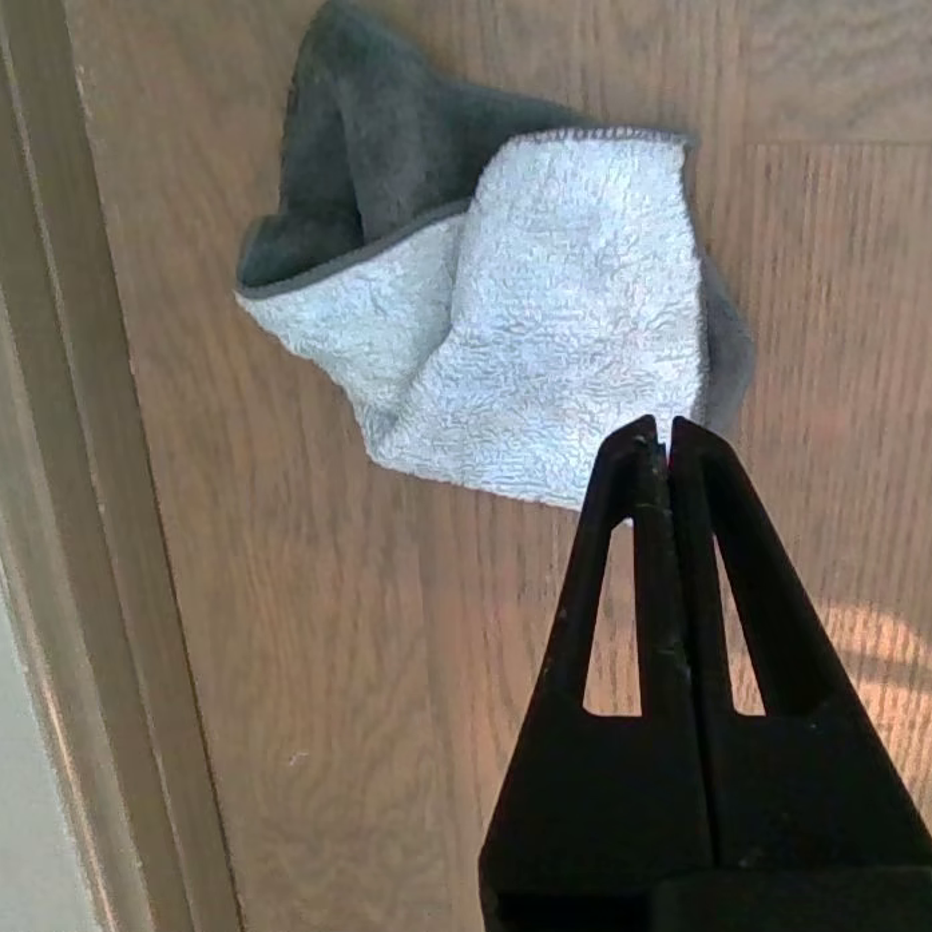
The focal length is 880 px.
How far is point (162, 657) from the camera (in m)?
0.375
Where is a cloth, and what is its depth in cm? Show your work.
Pixel: (472, 265)
Opposite edges: (279, 199), (745, 386)
Size in the image = √((745 - 279)² + (386 - 199)²) = 502 px
True size ≈ 17.5 cm
Depth = focal length × true size / size in the image = 880 × 17.5 / 502 = 30.7 cm
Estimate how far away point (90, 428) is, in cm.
32.4
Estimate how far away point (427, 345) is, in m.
0.304
